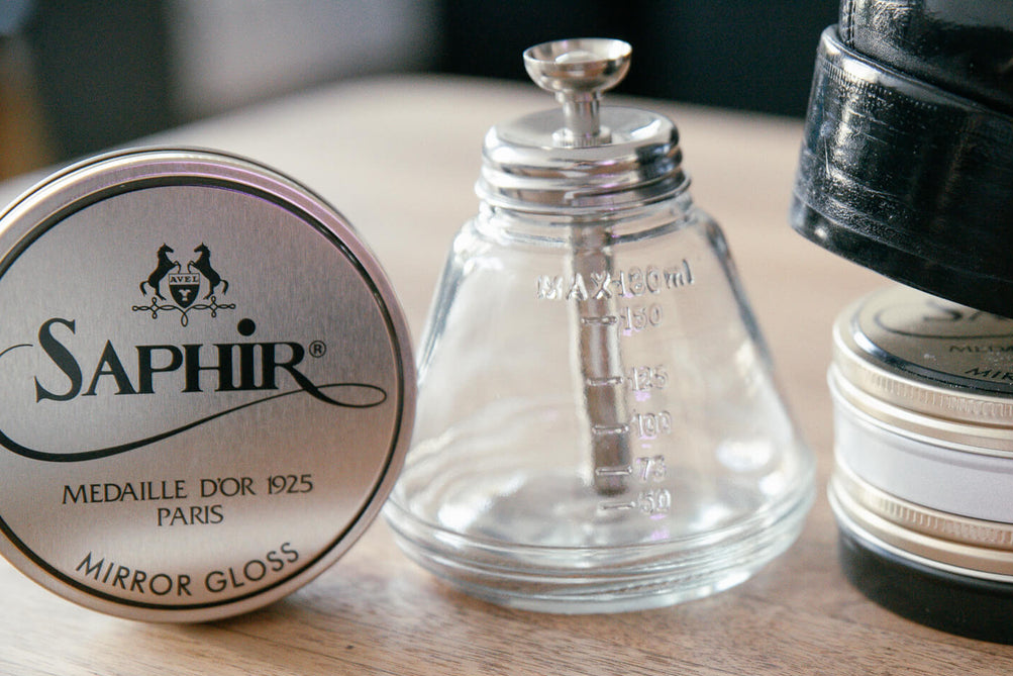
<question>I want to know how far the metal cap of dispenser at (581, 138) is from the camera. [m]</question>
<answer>Maybe 0.423 m.</answer>
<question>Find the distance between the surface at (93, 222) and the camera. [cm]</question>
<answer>The surface at (93, 222) sits about 39.8 cm away.</answer>
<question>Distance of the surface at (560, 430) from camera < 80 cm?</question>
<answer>Yes</answer>
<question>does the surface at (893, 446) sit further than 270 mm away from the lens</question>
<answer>Yes</answer>
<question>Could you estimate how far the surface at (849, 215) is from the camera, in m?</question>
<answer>The depth is 0.417 m.</answer>
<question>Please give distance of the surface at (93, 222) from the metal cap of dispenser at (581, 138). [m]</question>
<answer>Estimated: 0.092 m.</answer>
